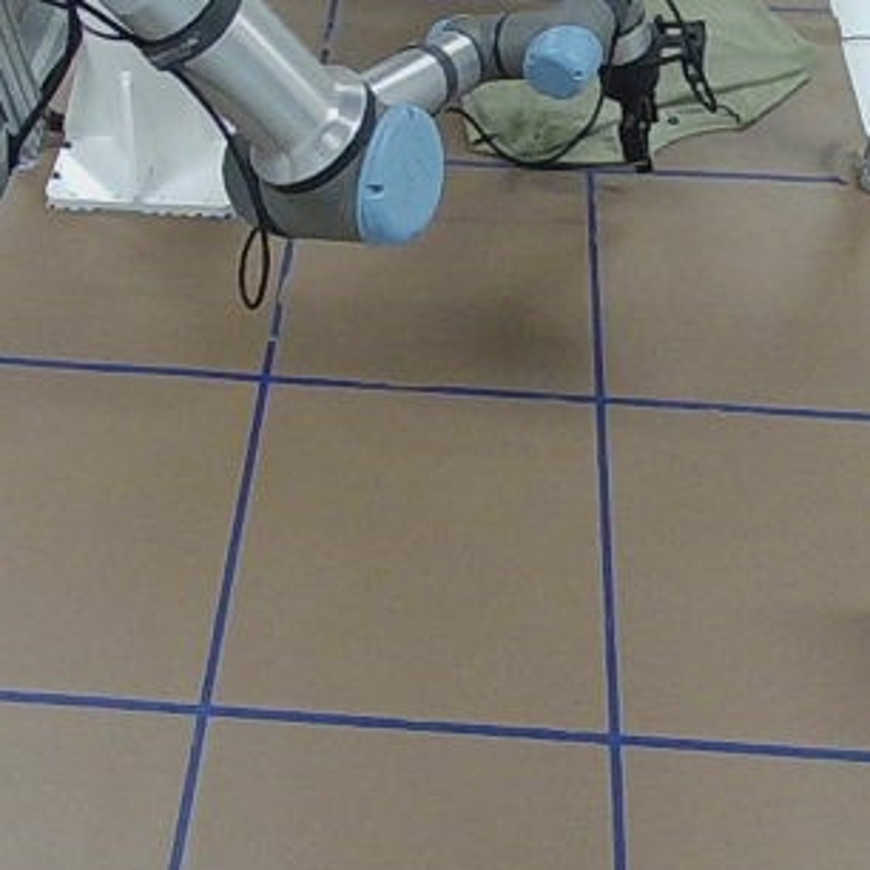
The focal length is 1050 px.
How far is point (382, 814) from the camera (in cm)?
96.6
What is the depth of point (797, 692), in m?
1.035
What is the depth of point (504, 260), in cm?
136.7
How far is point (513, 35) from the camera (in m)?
1.167
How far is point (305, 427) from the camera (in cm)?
121.4
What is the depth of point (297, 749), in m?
1.001
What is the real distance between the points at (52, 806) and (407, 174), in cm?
65.8
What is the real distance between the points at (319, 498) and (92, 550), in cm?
24.8
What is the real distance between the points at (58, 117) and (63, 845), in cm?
97.0
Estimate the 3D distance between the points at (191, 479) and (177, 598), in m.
0.144
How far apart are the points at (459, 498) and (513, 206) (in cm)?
46.6
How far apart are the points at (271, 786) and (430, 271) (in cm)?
66.7
